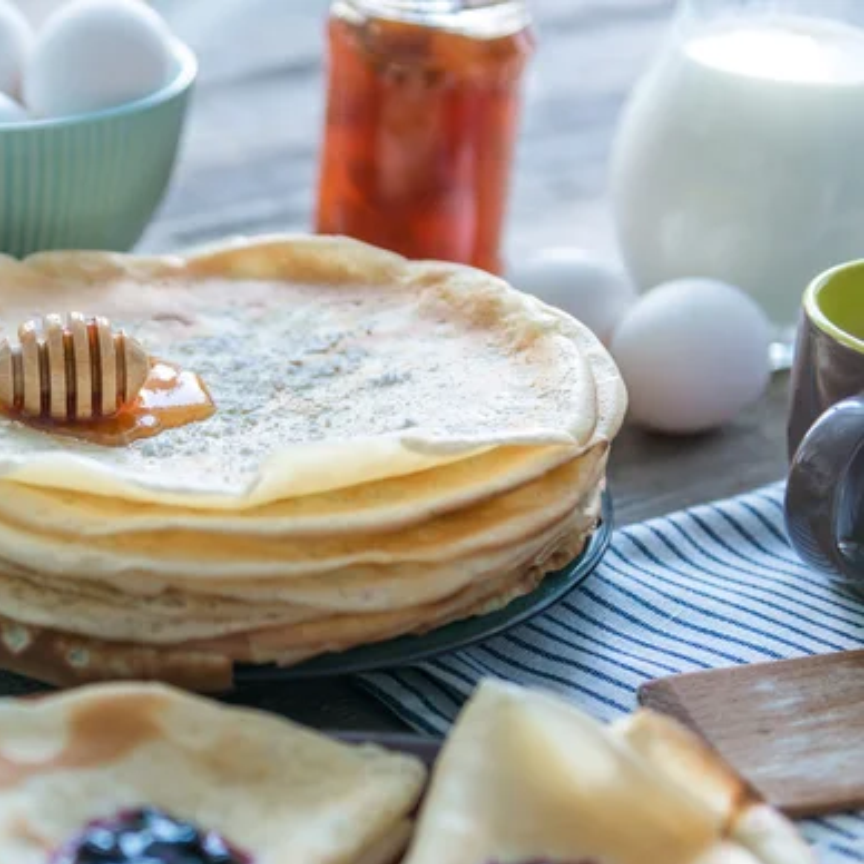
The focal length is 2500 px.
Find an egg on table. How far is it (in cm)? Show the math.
Pixel: (693, 355)
Endpoints: (629, 415), (753, 301)
Apparent span = √((753 - 629)² + (415 - 301)²) = 168 px
Physical span ≈ 5.6 cm
Depth = focal length × physical span / apparent span = 2500 × 5.6 / 168 = 83.3 cm
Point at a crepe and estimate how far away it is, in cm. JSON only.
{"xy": [266, 370], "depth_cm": 75.6}
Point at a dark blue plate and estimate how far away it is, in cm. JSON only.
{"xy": [321, 662], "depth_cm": 66.1}
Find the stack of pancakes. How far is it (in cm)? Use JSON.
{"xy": [246, 497], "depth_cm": 64.6}
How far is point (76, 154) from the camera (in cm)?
84.0
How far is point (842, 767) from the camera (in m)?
0.66
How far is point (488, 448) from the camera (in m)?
0.67
